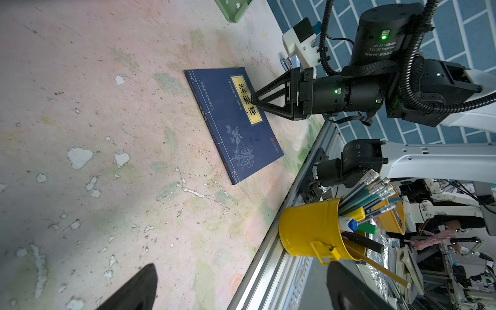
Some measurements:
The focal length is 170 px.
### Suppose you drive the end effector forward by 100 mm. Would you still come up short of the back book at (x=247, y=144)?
yep

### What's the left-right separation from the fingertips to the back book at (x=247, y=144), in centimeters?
right by 1.4 cm

